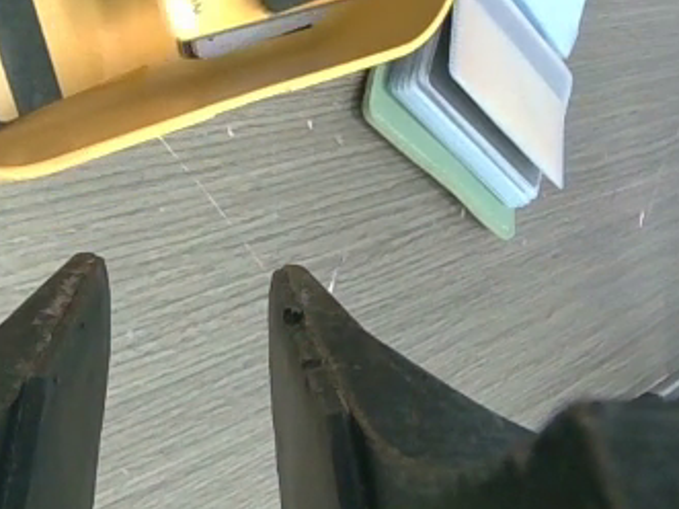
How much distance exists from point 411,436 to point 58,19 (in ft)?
0.52

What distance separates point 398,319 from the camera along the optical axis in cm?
33.8

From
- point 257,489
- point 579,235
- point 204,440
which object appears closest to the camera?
point 204,440

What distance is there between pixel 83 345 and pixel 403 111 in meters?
0.21

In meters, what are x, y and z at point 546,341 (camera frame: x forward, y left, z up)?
(0.423, -0.090, -0.038)

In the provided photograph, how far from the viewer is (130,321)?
0.802 feet

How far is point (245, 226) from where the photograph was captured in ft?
0.89

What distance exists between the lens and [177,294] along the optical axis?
25.6 centimetres

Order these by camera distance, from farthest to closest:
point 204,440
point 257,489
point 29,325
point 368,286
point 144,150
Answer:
point 368,286 > point 257,489 > point 204,440 > point 144,150 > point 29,325

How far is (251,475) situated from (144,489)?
1.69 inches

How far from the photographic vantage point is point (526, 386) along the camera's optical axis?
1.359 feet

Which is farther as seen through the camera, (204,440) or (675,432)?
(204,440)

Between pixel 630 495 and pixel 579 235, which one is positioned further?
pixel 579 235

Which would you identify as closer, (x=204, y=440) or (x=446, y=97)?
(x=204, y=440)

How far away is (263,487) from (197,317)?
2.67 inches

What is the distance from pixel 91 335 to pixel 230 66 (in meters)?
0.12

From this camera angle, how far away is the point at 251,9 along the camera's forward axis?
18.7 centimetres

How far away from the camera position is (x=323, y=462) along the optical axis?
0.264 feet

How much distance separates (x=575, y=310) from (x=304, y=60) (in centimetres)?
25.0

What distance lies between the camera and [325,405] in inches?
3.34

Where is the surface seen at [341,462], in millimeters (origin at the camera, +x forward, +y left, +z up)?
(72, 0, -16)

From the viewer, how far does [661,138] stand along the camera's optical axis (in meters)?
0.48

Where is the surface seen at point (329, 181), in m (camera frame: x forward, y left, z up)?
(0.297, 0.004, 0.024)
